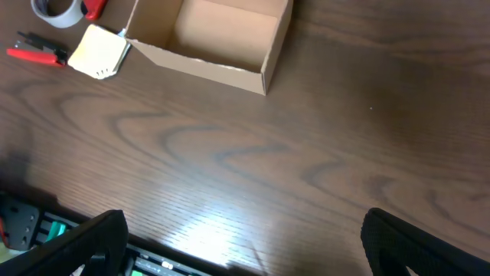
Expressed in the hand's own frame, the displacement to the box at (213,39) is 5.1 cm left, 4.8 cm up and 36.6 cm forward.
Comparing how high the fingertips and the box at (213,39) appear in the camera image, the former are lower.
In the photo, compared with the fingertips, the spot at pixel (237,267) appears lower.
